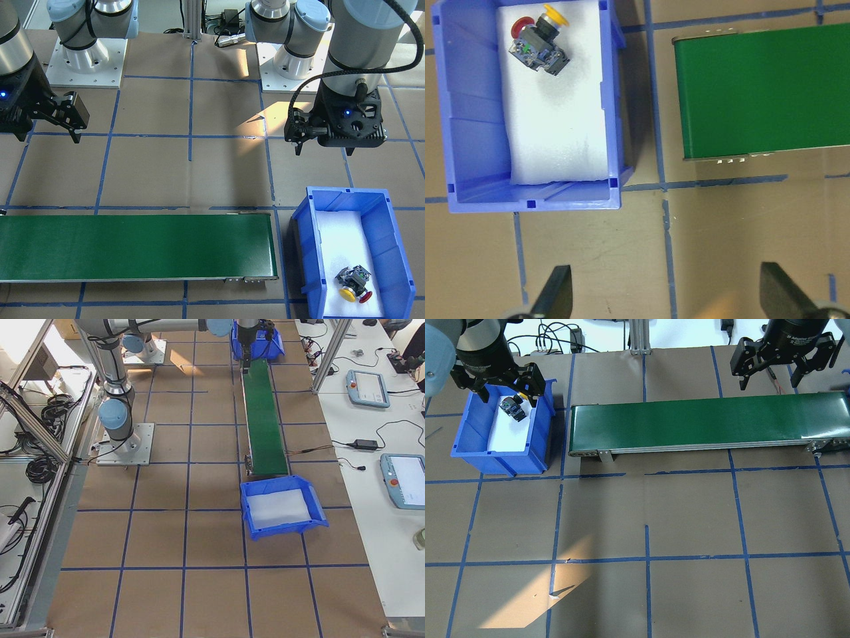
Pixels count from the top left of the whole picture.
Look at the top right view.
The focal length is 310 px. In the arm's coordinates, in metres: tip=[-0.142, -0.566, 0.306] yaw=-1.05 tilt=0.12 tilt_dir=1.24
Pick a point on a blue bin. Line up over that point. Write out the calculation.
Blue bin: pixel (465, 119)
Where the gripper would land: (665, 193)
Offset right in the image ≈ -0.240 m
Offset up in the image ≈ 0.109 m
Image right, in the arm's axes = (cos(yaw), sin(yaw)) = (cos(-1.05), sin(-1.05)) = (0.498, -0.867)
Image up, in the arm's axes = (-sin(yaw), cos(yaw)) = (0.867, 0.498)
Move = offset right × image right + offset up × image up = -0.240 × (0.498, -0.867) + 0.109 × (0.867, 0.498) = (-0.025, 0.262) m
Target = tip + move = (-0.142, -0.566) + (-0.025, 0.262) = (-0.167, -0.304) m
Length of the move = √((-0.025)² + 0.262²) = 0.263 m
Lined up already (within 0.02 m)? 0.263 ≥ 0.02, so no
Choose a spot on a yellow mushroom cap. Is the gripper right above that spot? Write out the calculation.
Yellow mushroom cap: pixel (556, 14)
Where the gripper would land: (665, 193)
Offset right in the image ≈ -0.128 m
Offset up in the image ≈ 0.235 m
Image right, in the arm's axes = (cos(yaw), sin(yaw)) = (cos(-1.05), sin(-1.05)) = (0.498, -0.867)
Image up, in the arm's axes = (-sin(yaw), cos(yaw)) = (0.867, 0.498)
Move = offset right × image right + offset up × image up = -0.128 × (0.498, -0.867) + 0.235 × (0.867, 0.498) = (0.140, 0.228) m
Target = tip + move = (-0.142, -0.566) + (0.140, 0.228) = (-0.002, -0.338) m
Length of the move = √(0.140² + 0.228²) = 0.268 m
Lined up (within 0.02 m)? 0.268 ≥ 0.02, so no
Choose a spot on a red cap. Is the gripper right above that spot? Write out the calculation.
Red cap: pixel (522, 25)
Where the gripper would land: (665, 193)
Offset right in the image ≈ -0.186 m
Offset up in the image ≈ 0.236 m
Image right, in the arm's axes = (cos(yaw), sin(yaw)) = (cos(-1.05), sin(-1.05)) = (0.498, -0.867)
Image up, in the arm's axes = (-sin(yaw), cos(yaw)) = (0.867, 0.498)
Move = offset right × image right + offset up × image up = -0.186 × (0.498, -0.867) + 0.236 × (0.867, 0.498) = (0.112, 0.279) m
Target = tip + move = (-0.142, -0.566) + (0.112, 0.279) = (-0.030, -0.287) m
Length of the move = √(0.112² + 0.279²) = 0.301 m
Lined up (within 0.02 m)? 0.301 ≥ 0.02, so no
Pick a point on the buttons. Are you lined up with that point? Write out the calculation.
Buttons: pixel (538, 50)
Where the gripper would land: (665, 193)
Offset right in the image ≈ -0.153 m
Offset up in the image ≈ 0.193 m
Image right, in the arm's axes = (cos(yaw), sin(yaw)) = (cos(-1.05), sin(-1.05)) = (0.498, -0.867)
Image up, in the arm's axes = (-sin(yaw), cos(yaw)) = (0.867, 0.498)
Move = offset right × image right + offset up × image up = -0.153 × (0.498, -0.867) + 0.193 × (0.867, 0.498) = (0.091, 0.229) m
Target = tip + move = (-0.142, -0.566) + (0.091, 0.229) = (-0.051, -0.337) m
Length of the move = √(0.091² + 0.229²) = 0.246 m
Lined up (within 0.02 m)? 0.246 ≥ 0.02, so no
